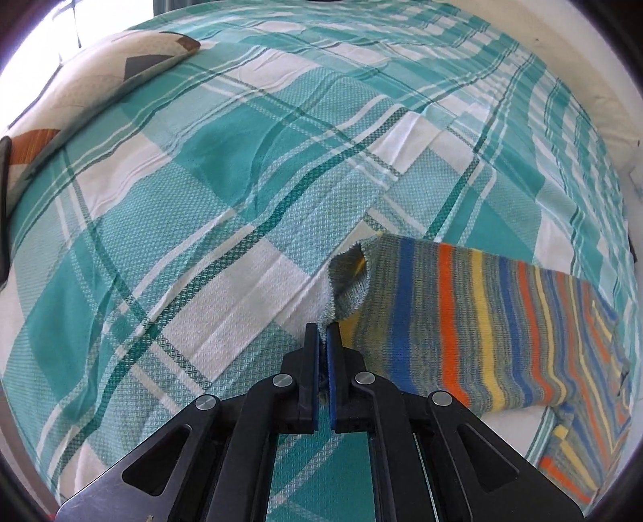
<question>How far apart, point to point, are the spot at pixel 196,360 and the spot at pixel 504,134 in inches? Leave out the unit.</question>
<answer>16.0</answer>
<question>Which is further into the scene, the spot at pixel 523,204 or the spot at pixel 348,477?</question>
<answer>spot at pixel 523,204</answer>
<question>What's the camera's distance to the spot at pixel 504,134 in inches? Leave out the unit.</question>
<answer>9.2</answer>
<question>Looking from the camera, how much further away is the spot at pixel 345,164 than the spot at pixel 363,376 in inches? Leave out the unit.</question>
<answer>2.8</answer>
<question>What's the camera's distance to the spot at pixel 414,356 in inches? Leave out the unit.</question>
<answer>4.2</answer>
